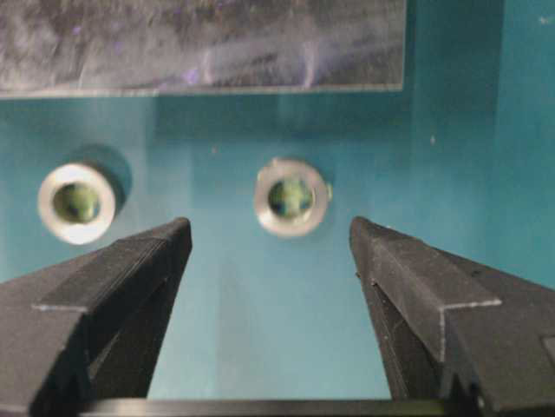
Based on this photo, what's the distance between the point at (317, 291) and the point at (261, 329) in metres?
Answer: Approximately 0.026 meters.
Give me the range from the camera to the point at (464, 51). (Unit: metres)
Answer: 0.184 meters from the camera.
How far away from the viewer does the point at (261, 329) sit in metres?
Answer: 0.210 meters.
